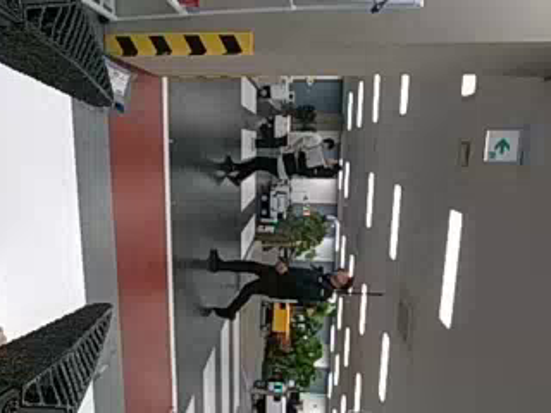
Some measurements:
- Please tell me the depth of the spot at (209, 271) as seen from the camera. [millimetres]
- Estimated at 4630mm.
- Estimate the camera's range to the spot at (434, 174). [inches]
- I'd say 184.4in.
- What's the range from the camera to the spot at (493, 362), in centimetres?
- Its depth is about 317.2cm.
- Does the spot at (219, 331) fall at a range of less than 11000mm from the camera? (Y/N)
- Y
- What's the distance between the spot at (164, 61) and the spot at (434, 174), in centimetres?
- Close to 366.9cm.
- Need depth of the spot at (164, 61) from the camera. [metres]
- It's roughly 2.160m from the lens.
